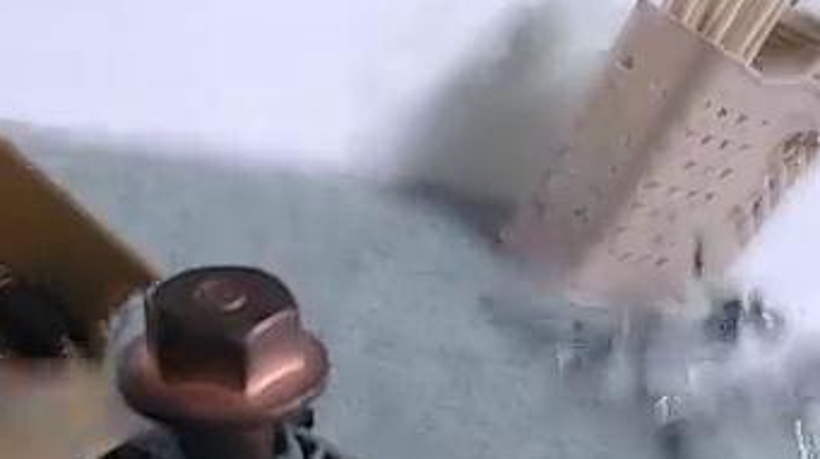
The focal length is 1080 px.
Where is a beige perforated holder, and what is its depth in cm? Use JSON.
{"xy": [696, 126], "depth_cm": 54.5}
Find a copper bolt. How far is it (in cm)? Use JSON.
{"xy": [220, 344], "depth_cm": 11.6}
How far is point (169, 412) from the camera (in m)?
0.116
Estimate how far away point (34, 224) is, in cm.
37.7
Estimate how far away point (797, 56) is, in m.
0.558
